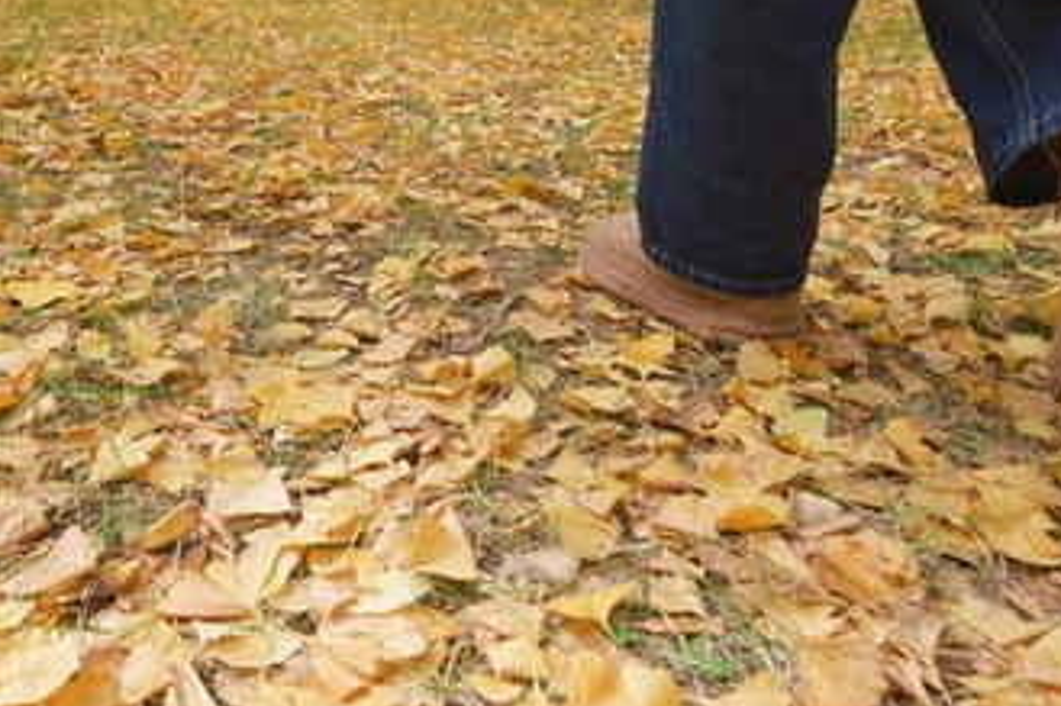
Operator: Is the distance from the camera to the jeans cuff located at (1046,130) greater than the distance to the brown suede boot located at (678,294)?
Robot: no
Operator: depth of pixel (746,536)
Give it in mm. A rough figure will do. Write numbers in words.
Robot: six hundred twenty-two millimetres
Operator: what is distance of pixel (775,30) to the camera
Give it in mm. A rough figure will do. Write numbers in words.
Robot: seven hundred thirteen millimetres
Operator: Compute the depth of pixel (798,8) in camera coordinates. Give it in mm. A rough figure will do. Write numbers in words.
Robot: seven hundred three millimetres
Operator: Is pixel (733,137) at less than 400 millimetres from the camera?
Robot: no
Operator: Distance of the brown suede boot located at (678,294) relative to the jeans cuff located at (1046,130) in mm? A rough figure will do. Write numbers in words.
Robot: two hundred eighty-eight millimetres
